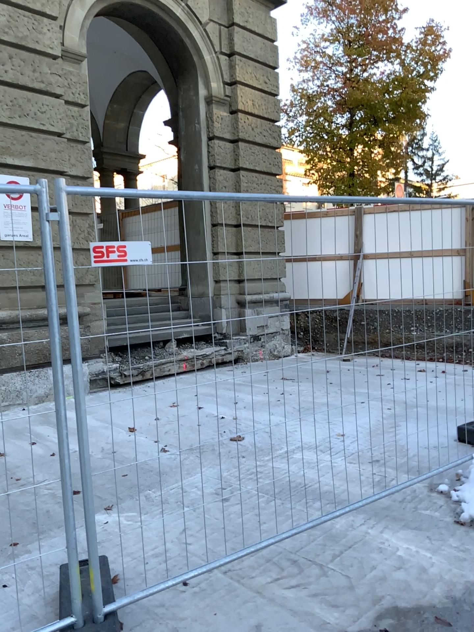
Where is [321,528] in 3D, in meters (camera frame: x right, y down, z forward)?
(0.51, 1.32, 3.14)

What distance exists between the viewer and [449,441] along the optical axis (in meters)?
4.27

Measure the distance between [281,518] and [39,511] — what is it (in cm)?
168

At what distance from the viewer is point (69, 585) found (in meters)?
2.19

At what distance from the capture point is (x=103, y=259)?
7.27ft

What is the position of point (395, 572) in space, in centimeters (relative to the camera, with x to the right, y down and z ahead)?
(81, 134, 265)

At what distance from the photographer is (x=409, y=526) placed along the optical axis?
3107 millimetres

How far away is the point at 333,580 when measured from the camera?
2.62m

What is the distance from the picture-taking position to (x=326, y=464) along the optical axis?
4098 millimetres

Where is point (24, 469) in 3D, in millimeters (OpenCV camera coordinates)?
(-1770, 1340, 4383)

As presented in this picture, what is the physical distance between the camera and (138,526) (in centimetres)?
329

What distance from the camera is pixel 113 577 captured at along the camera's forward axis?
272 cm

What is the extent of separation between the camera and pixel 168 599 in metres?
2.50

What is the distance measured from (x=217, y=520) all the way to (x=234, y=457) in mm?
995
